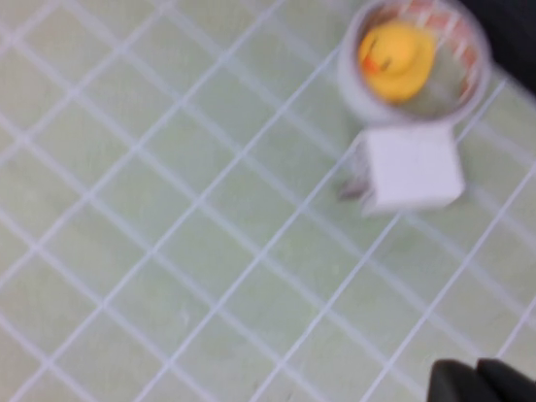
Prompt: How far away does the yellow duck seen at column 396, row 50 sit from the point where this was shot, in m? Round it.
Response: About 0.34m from the camera.

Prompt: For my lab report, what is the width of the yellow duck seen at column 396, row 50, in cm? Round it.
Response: 5cm or so.

